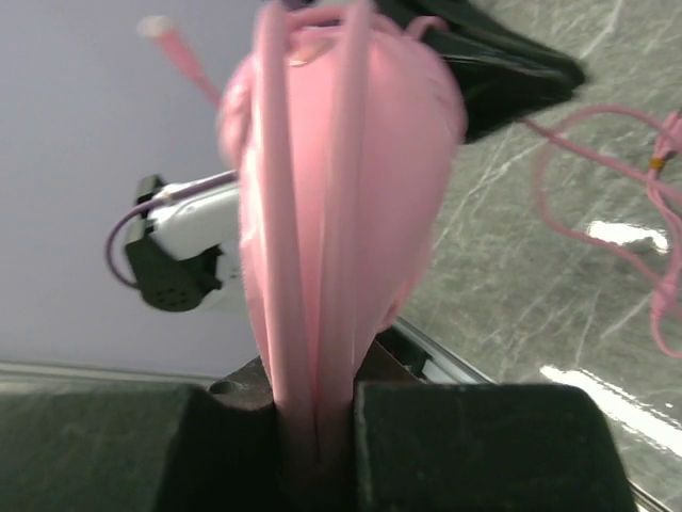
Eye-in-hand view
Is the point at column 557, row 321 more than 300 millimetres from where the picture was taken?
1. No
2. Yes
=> 2
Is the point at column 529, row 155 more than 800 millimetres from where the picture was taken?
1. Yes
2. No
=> 2
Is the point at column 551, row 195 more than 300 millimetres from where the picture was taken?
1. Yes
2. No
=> 1
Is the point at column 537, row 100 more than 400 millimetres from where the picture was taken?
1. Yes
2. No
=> 2
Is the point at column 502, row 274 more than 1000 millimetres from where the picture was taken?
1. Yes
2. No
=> 2
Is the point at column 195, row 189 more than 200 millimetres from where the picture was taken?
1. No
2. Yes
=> 2
